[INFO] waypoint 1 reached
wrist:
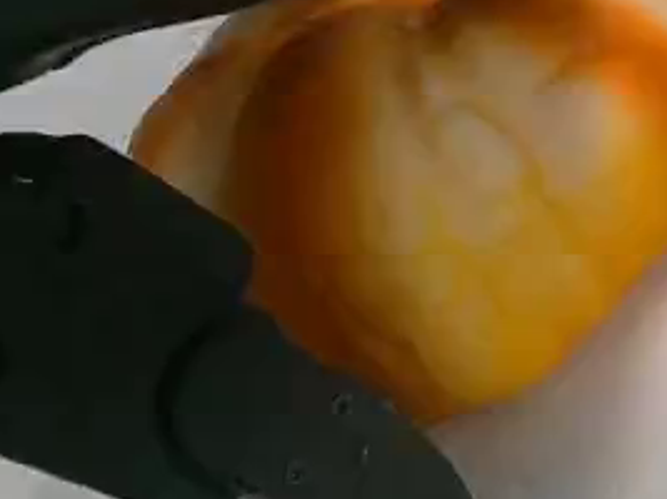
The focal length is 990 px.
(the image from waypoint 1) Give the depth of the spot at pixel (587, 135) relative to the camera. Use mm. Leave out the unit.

129

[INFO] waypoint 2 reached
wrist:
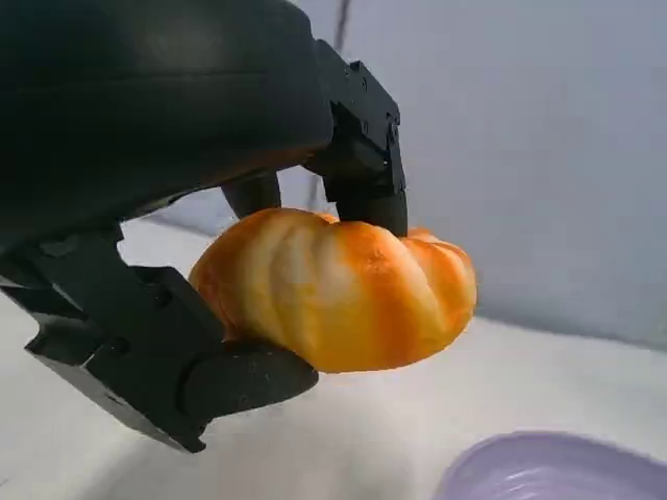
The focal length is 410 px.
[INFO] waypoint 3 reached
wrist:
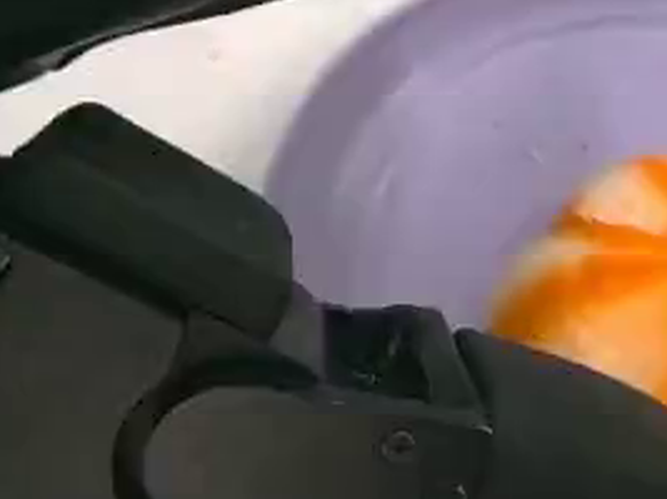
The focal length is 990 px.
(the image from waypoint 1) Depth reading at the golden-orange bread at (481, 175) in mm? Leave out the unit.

130

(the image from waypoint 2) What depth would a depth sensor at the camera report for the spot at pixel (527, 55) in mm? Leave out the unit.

354

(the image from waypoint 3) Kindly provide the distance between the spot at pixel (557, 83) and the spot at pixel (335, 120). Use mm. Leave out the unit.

68

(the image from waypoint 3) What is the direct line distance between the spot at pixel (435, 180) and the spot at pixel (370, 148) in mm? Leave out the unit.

20

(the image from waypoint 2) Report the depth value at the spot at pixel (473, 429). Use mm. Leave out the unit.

272

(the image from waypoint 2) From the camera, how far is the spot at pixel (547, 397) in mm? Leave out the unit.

328

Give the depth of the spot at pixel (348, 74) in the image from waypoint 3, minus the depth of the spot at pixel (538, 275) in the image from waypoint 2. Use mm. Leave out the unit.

-138

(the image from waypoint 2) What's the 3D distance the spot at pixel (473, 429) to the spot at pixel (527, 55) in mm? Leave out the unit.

311

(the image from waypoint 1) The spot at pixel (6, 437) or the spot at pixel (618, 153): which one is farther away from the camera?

spot at pixel (618, 153)

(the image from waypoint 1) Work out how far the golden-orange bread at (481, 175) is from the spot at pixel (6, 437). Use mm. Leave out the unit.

68

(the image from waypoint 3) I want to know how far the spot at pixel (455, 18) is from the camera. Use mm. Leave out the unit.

286

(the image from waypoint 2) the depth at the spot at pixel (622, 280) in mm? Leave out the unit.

398

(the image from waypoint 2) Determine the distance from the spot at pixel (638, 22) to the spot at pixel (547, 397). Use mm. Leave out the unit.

313

